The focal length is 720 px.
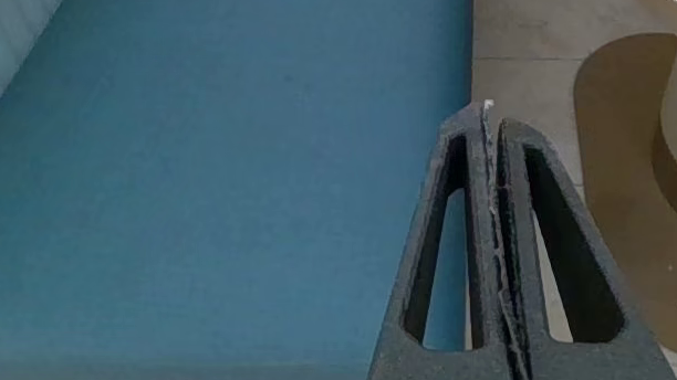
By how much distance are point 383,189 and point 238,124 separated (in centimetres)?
16.6

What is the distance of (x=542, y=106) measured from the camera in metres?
1.322

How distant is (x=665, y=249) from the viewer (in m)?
1.085

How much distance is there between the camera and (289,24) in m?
0.810

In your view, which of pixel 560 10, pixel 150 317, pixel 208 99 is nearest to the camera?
pixel 150 317

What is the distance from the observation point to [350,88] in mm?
734

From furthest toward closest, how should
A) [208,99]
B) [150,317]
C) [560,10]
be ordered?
[560,10]
[208,99]
[150,317]

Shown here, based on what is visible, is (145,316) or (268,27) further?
(268,27)

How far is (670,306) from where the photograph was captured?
1023 mm

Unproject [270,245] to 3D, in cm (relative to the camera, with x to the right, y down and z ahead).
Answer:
(-5.5, 4.6, 62.2)

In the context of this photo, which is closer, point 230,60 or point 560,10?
point 230,60

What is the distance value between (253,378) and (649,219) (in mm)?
796

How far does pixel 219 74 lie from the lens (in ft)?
2.528

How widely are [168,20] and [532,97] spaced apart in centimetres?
75.5

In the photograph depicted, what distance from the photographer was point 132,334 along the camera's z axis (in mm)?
579

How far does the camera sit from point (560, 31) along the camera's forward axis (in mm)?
1452

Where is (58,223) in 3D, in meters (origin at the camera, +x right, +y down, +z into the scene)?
(-0.242, 0.028, 0.662)

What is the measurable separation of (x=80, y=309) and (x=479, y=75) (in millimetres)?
986

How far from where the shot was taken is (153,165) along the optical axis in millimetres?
695

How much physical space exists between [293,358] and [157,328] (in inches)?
4.33

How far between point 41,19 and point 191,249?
40.0 centimetres

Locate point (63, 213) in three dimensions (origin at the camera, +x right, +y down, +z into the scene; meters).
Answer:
(-0.240, 0.020, 0.669)

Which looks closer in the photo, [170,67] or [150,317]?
[150,317]
